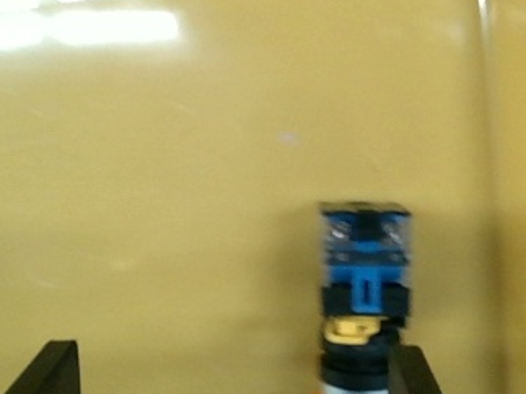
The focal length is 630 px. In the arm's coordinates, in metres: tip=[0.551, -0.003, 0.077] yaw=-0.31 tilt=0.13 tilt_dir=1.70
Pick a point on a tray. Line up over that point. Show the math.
Tray: at (61, 113)
Spot straight below the gripper: (261, 296)
Error right in the image ~ -0.076 m
Error up in the image ~ 0.070 m
Image right, in the arm's axes = (cos(yaw), sin(yaw)) = (cos(-0.31), sin(-0.31)) = (0.952, -0.305)
Image up, in the arm's axes = (-sin(yaw), cos(yaw)) = (0.305, 0.952)
Move = error right * image right + error up * image up = -0.076 * (0.952, -0.305) + 0.070 * (0.305, 0.952) = (-0.051, 0.090) m
Goal = tip + move = (0.551, -0.003) + (-0.051, 0.090) = (0.500, 0.087) m
Distance to move = sqrt((-0.051)**2 + 0.090**2) = 0.103 m
Lined up before the move (within 0.02 m)? 0.103 >= 0.02, so no
